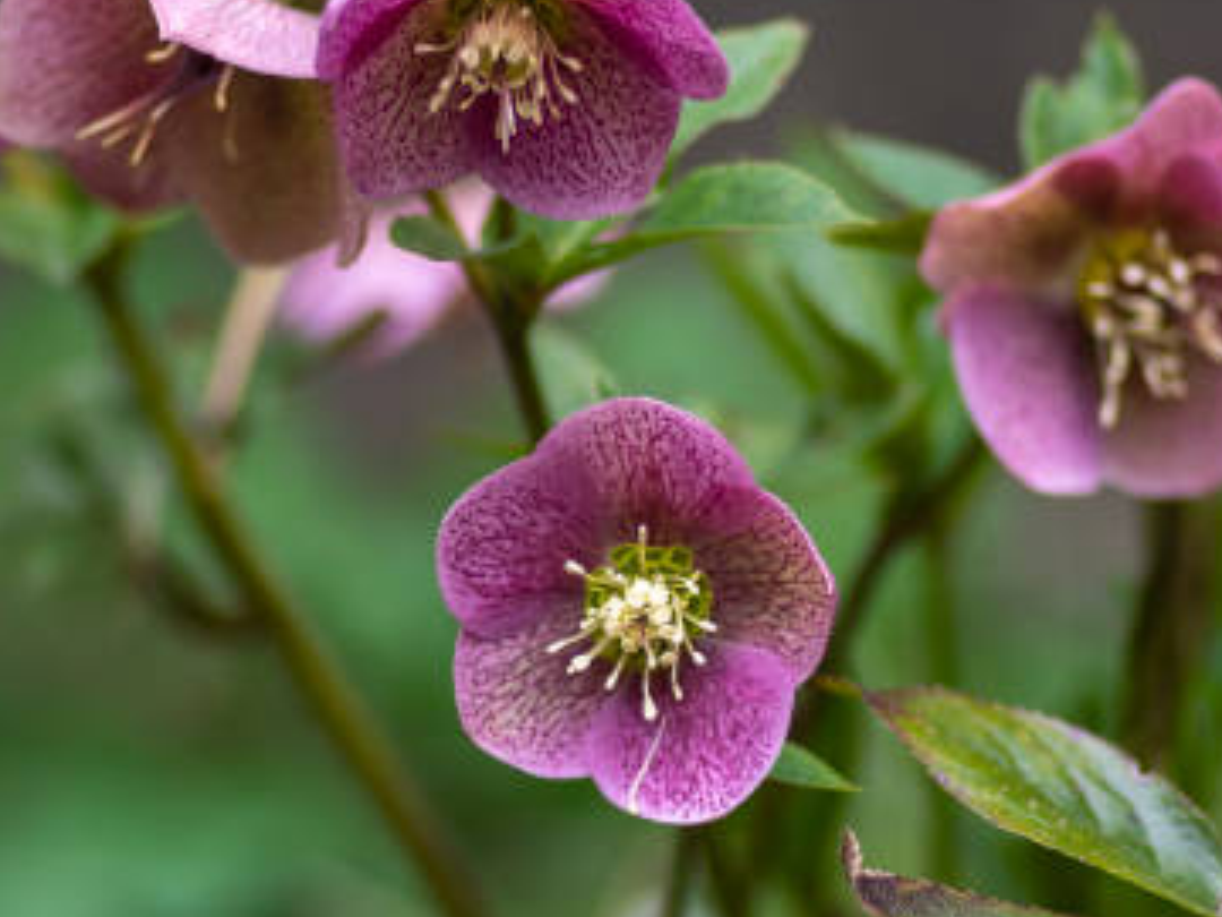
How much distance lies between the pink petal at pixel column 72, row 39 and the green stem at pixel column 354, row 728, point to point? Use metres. It comes to 0.150 meters.
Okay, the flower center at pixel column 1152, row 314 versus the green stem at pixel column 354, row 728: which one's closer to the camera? The flower center, by the look of it.
